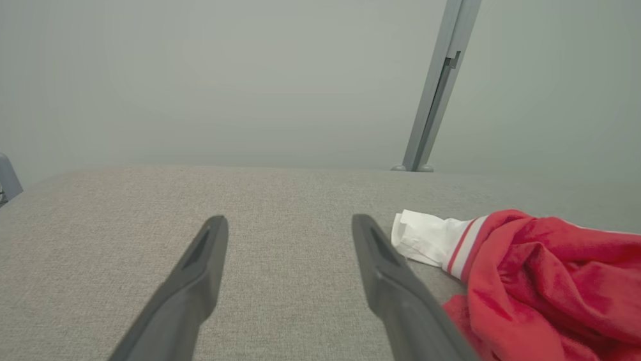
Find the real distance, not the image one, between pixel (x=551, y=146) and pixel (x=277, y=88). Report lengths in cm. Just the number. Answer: 69
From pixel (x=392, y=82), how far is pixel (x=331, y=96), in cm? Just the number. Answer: 13
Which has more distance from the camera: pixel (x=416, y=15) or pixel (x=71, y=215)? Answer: pixel (x=416, y=15)
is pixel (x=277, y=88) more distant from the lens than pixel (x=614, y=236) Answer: yes
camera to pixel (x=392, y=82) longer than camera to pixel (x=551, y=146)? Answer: no
